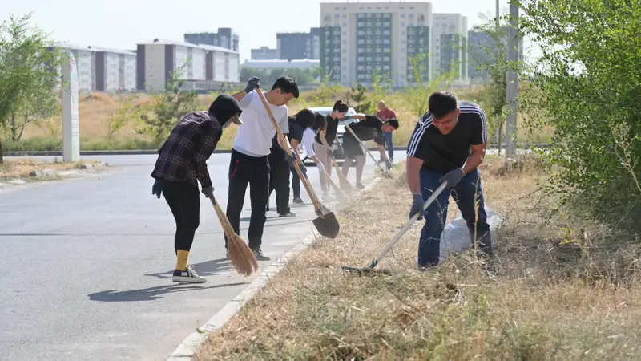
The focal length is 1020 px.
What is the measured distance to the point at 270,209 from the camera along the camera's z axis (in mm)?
14641

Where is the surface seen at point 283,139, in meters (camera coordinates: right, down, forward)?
(-0.36, -0.40, 9.84)

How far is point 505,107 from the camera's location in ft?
37.8

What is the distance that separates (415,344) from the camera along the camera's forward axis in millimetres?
4742

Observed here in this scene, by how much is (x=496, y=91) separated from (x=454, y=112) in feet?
64.2

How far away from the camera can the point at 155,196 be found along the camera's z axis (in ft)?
55.8

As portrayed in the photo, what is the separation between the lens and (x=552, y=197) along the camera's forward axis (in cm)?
1096

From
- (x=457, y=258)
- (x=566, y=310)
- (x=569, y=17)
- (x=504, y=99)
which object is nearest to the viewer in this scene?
(x=566, y=310)

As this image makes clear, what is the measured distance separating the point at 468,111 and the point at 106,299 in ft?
9.83

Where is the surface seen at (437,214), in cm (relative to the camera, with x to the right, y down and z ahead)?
(82, 24, 720)

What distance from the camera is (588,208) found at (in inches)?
339

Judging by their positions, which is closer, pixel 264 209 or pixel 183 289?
pixel 183 289

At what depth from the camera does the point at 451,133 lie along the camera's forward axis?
23.7ft

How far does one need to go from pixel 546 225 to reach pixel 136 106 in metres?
34.4

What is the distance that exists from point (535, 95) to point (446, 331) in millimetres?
5715

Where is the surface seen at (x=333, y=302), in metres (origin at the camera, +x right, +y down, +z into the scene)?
(0.07, 0.66, 5.53)

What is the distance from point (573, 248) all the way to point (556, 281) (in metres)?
1.42

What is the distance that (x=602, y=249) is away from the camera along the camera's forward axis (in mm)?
7699

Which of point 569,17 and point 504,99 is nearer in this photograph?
point 569,17

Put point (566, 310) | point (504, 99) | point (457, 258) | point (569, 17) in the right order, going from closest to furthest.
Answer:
1. point (566, 310)
2. point (457, 258)
3. point (569, 17)
4. point (504, 99)

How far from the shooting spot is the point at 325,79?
4547 centimetres

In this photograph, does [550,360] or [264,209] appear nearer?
[550,360]

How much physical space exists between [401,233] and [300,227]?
5756mm
